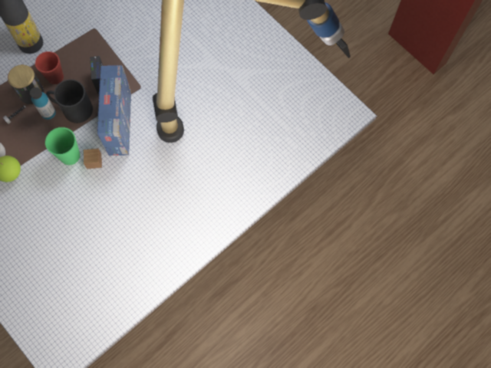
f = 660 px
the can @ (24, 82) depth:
1.83 meters.
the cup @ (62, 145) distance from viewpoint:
1.86 meters.
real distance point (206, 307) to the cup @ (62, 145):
0.99 meters.
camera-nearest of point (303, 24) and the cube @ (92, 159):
The cube @ (92, 159).
